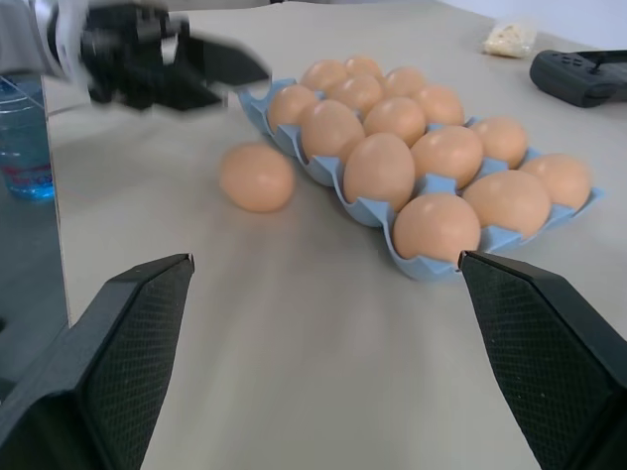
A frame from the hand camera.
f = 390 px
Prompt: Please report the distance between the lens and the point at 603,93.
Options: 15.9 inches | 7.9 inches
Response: 15.9 inches

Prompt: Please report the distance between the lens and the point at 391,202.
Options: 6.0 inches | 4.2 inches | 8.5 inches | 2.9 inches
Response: 8.5 inches

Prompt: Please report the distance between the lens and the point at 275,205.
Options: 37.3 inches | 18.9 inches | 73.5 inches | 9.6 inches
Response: 9.6 inches

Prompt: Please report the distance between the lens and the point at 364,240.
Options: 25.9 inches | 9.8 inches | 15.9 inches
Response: 9.8 inches

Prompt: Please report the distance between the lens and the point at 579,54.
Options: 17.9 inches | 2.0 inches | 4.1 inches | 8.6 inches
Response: 17.9 inches

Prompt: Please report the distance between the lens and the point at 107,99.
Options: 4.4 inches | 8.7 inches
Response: 8.7 inches

